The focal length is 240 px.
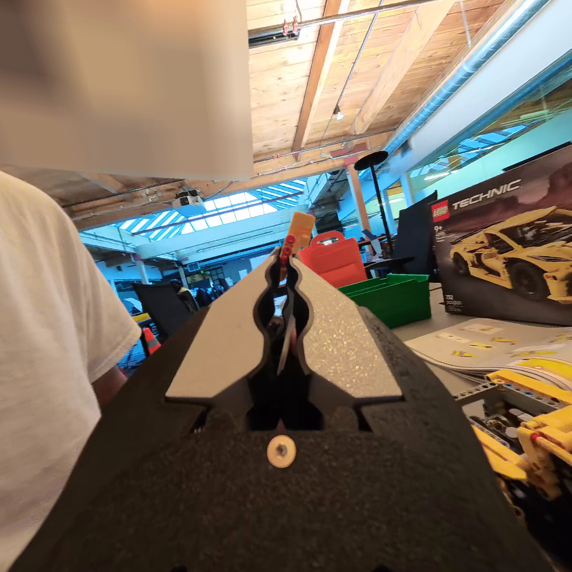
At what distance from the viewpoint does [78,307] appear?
0.250m

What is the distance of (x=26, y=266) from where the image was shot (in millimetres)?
198

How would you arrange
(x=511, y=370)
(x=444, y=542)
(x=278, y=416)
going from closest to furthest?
1. (x=444, y=542)
2. (x=278, y=416)
3. (x=511, y=370)

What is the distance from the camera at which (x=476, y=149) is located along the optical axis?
13.553ft

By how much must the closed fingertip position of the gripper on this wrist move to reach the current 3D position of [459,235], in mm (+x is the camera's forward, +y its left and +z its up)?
(349, -363, 90)

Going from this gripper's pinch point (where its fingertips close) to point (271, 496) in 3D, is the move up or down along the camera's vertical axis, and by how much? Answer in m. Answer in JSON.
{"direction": "down", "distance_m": 0.053}

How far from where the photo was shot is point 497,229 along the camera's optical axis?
1.423 ft

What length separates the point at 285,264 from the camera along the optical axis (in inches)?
5.64

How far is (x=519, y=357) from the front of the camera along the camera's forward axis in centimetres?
28.6

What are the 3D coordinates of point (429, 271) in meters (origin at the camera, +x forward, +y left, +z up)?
(1.206, -0.720, 0.073)

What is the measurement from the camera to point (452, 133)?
4.167 m

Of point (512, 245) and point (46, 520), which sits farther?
point (512, 245)

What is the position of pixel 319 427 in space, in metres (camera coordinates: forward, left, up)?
(0.132, -0.018, -0.078)

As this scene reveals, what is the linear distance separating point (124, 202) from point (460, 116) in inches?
243.78

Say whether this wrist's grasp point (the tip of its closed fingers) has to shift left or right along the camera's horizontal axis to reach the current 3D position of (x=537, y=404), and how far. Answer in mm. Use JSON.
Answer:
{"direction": "right", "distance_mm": 206}

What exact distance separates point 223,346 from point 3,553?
0.650 feet

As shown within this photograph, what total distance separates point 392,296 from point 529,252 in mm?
236

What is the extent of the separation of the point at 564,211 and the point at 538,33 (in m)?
4.625

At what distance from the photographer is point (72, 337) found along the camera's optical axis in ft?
0.738

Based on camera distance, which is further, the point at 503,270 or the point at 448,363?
the point at 503,270

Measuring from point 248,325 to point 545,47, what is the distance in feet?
16.325

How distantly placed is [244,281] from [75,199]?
6.040 meters

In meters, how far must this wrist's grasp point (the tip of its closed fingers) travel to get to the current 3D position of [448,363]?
0.340

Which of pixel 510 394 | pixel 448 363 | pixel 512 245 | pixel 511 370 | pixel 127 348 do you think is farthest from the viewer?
pixel 512 245

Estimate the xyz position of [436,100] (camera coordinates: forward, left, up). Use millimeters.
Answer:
(3349, -2093, 2584)

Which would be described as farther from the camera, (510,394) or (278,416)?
(510,394)

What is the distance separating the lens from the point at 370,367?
72 mm
